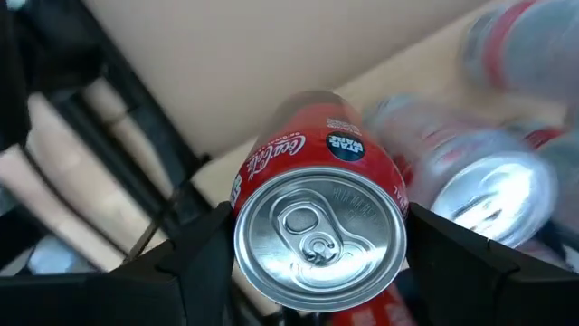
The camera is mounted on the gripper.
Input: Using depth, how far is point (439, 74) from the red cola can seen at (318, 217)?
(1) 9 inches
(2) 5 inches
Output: 1
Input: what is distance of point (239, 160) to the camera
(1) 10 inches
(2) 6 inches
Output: 1
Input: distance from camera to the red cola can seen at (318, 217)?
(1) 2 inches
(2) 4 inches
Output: 2
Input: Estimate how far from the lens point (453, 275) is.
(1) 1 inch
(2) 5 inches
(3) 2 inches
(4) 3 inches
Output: 4
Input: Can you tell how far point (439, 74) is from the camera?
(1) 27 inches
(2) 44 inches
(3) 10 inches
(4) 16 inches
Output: 3
